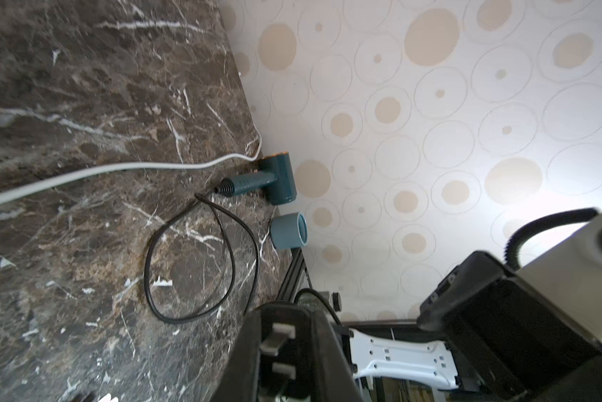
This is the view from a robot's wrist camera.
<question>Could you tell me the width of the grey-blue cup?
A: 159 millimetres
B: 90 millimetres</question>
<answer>B: 90 millimetres</answer>
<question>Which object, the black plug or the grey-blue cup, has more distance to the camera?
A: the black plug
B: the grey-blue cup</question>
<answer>B: the grey-blue cup</answer>
